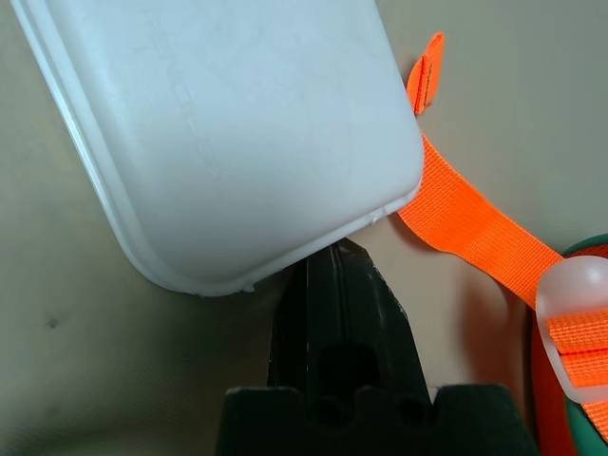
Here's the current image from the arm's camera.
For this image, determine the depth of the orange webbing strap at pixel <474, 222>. roughly 14.8 cm
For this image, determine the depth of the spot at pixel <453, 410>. roughly 6.1 cm
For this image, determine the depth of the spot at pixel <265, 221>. roughly 8.9 cm
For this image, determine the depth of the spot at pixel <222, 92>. roughly 8.4 cm
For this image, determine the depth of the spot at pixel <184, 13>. roughly 8.2 cm
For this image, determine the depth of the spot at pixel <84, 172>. roughly 8.6 cm
